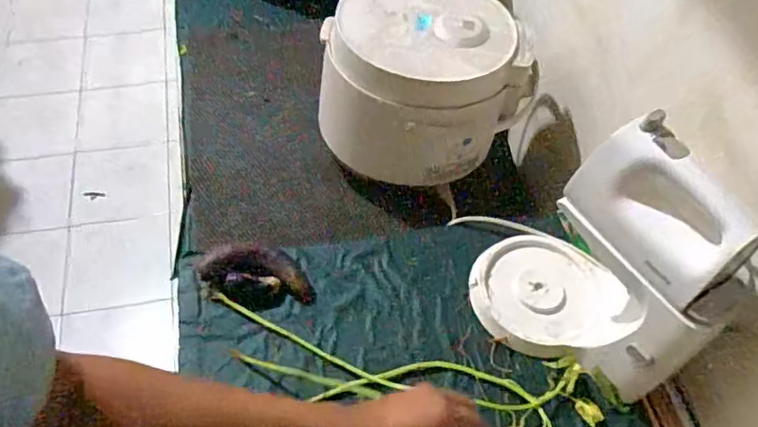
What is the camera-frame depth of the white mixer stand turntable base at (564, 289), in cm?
78.6
